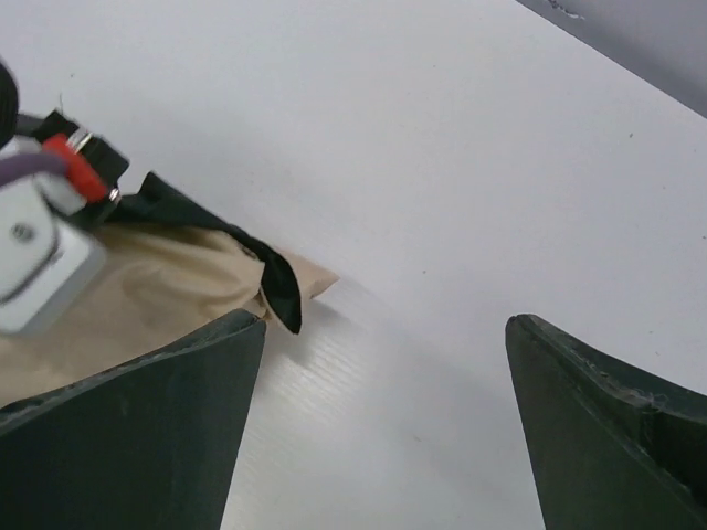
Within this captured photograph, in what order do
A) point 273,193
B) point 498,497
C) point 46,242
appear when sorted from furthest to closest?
point 273,193
point 498,497
point 46,242

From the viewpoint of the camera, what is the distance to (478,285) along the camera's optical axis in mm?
380

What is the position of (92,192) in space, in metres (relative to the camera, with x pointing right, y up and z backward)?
(-0.095, 0.027, -0.182)

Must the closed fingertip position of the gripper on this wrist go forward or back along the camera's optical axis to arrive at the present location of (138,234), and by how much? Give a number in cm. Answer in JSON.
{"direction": "forward", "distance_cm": 13.7}

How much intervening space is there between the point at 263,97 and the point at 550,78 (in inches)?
11.01

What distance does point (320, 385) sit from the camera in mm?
348

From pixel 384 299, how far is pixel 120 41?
0.331m

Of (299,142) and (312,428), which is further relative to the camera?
(299,142)

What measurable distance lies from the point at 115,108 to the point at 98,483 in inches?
16.32

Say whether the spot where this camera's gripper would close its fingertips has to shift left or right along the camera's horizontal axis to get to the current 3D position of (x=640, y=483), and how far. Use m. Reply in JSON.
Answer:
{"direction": "right", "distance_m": 0.034}

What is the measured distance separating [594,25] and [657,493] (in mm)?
548

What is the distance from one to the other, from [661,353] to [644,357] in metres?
0.016

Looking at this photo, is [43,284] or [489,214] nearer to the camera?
[43,284]

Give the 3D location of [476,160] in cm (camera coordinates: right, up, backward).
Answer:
(11.1, 9.4, -42.0)

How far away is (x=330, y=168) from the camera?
0.409 meters

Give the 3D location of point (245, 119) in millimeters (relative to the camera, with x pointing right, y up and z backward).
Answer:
(-92, 126, -420)

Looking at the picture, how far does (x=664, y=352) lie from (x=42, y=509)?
428mm

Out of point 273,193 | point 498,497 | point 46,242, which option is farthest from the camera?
point 273,193

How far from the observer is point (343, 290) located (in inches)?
14.67

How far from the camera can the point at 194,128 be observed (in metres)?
0.414

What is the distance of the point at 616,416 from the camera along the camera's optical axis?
7.6 centimetres

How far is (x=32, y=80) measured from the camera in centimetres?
41.9

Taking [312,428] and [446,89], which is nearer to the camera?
[312,428]

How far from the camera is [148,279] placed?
28.2cm

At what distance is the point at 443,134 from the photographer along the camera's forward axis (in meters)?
0.427

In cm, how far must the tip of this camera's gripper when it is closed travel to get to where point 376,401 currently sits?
21.3

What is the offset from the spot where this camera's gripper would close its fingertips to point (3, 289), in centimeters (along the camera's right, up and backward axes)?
(-12.1, 1.0, -1.1)
